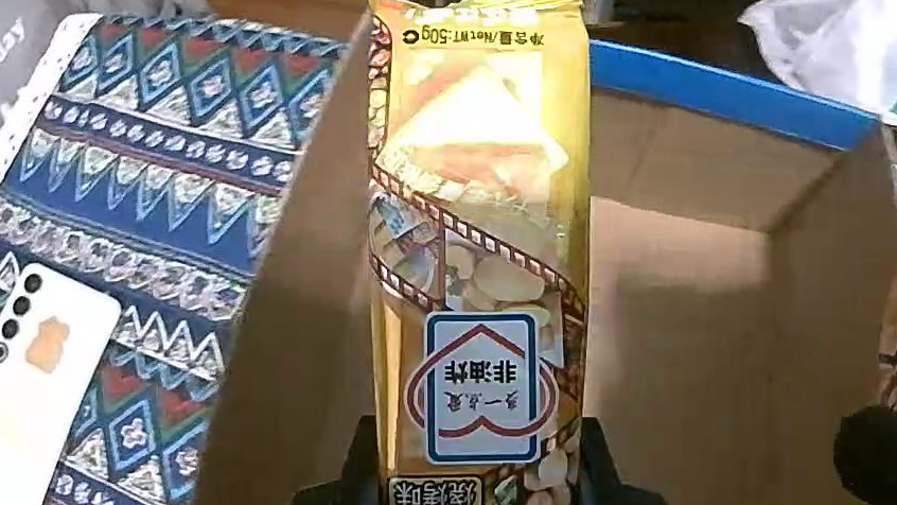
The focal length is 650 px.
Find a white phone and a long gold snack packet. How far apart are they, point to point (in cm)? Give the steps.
White phone: pixel (20, 400), depth: about 27.5 cm
Long gold snack packet: pixel (477, 294), depth: about 10.1 cm
Gap in the image plane: about 24.7 cm
Depth gap = 27.5 - 10.1 = 17.4 cm
Total distance = sqrt(gap in the image plane^2 + depth gap^2) = sqrt(24.7^2 + 17.4^2) = 30.2 cm
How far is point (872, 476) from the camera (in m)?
0.105
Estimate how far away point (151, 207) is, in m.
0.329
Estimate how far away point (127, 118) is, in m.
0.346
